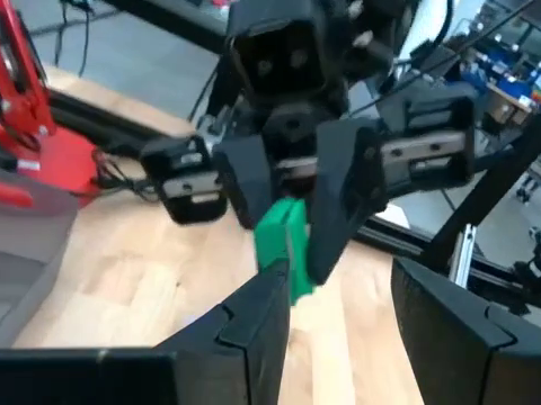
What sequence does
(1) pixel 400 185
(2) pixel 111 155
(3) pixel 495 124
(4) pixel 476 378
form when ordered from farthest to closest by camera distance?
1. (3) pixel 495 124
2. (2) pixel 111 155
3. (1) pixel 400 185
4. (4) pixel 476 378

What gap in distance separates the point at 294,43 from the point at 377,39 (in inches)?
2.95

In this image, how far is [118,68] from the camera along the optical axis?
8.504 ft

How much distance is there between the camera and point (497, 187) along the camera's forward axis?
0.52 meters

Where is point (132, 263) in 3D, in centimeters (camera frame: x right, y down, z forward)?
(-14.0, 6.3, 38.8)

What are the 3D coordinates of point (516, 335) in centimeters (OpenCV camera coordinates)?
(4.2, 2.3, 5.8)

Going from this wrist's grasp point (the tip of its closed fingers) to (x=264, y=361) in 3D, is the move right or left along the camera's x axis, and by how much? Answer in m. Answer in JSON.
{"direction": "left", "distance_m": 0.022}

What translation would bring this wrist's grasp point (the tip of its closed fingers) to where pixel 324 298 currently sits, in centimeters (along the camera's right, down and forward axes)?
(4.7, 10.1, 34.4)

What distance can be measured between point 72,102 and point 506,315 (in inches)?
23.62

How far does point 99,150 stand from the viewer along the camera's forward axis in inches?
18.49

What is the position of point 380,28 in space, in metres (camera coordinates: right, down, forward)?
(0.069, -0.108, 0.222)

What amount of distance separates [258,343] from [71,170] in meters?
0.42

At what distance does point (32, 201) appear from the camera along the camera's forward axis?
12.80 inches

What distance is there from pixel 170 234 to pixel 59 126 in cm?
22.0

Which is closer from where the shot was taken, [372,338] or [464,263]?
[372,338]

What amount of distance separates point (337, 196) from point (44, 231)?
0.31m

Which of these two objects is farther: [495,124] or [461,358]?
[495,124]

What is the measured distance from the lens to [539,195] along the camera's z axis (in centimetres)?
387.6

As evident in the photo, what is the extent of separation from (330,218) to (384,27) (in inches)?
5.67

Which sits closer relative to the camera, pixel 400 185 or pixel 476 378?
pixel 476 378

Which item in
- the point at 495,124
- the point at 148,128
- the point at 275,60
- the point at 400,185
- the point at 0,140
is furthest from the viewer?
the point at 495,124

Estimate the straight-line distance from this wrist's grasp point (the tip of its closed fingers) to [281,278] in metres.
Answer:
0.03

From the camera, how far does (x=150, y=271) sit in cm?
38.8

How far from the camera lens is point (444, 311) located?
0.229 feet

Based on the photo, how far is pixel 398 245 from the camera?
1.951ft

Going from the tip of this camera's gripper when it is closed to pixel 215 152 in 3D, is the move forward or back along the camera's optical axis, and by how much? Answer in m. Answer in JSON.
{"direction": "forward", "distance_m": 0.083}

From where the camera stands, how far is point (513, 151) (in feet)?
1.60
